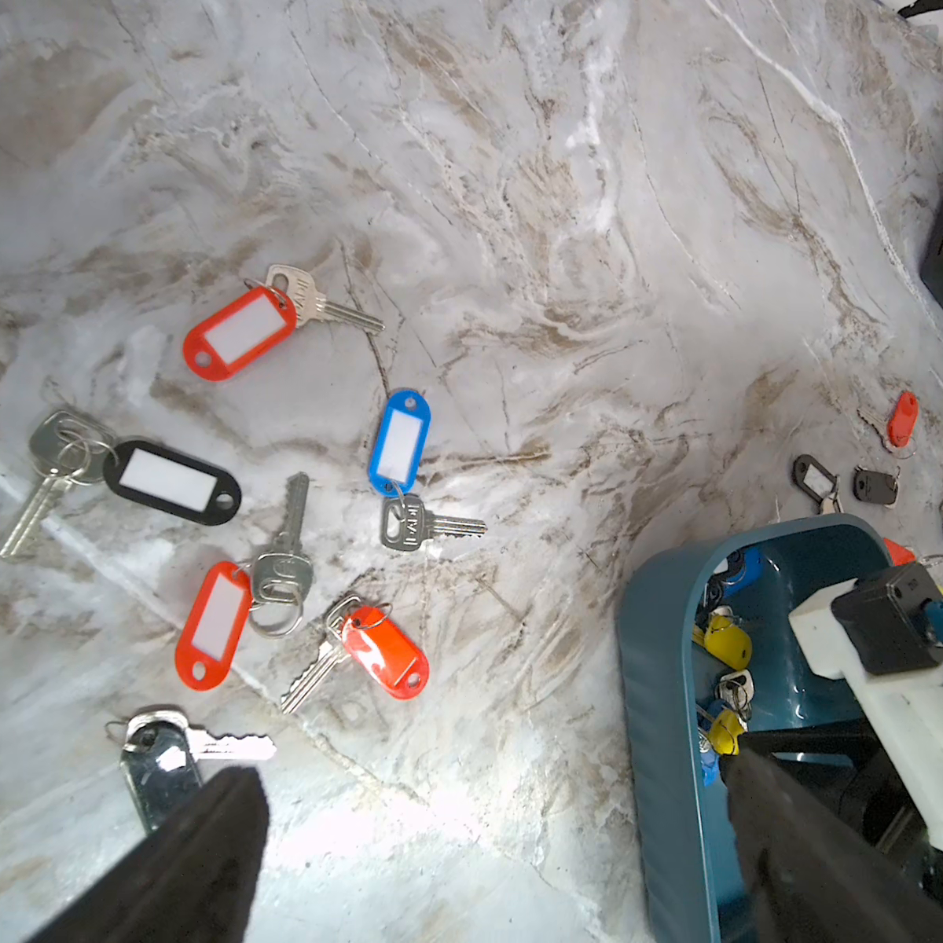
Question: Which way, leftward or rightward in the camera's view, must the blue tag @ 405,420 be slid to knock into the red-tagged key @ 252,325?
Answer: leftward

Question: For a person standing where the camera is and facing the same way, which hand, left or right, is farther from the black tag @ 158,486?
Answer: right

Question: Reading the picture as a north-up map, is the silver key @ 409,525 further north than the red-tagged key @ 252,325?
Answer: no

Question: Would the black tag @ 158,486 appear on the right or left if this photo were shown unmirrored?
Answer: left

Question: Which arrow key, left or right, moves a cursor on this image from the silver key @ 409,525 toward the red-tagged key @ 252,325?
Answer: left

